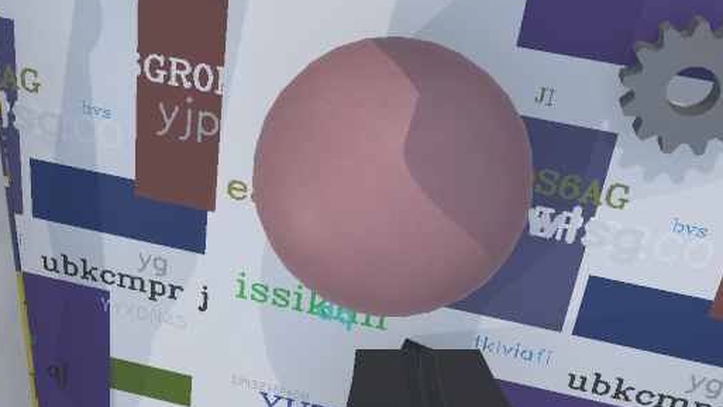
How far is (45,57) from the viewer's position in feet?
0.773

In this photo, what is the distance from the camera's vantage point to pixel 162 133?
239 mm

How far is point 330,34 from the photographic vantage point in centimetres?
21.7

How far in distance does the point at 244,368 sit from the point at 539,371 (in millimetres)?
97

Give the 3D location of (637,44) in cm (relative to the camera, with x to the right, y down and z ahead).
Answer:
(6.9, -4.0, 20.0)

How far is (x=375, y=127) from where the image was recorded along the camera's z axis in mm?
162

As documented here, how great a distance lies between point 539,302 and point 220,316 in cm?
10.2

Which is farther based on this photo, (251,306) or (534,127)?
(251,306)

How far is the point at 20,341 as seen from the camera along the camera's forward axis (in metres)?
0.278

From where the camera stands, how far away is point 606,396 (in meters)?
0.247

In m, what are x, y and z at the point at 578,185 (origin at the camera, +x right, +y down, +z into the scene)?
(0.060, -0.005, 0.221)

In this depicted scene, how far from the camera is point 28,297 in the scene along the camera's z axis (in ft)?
0.900

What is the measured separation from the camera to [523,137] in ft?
0.585

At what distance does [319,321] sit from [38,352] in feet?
0.345

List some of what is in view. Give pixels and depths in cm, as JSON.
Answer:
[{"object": "gear", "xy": [705, 113], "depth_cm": 19.8}, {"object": "ball", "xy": [392, 176], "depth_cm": 16.0}]

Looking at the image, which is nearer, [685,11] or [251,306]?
[685,11]
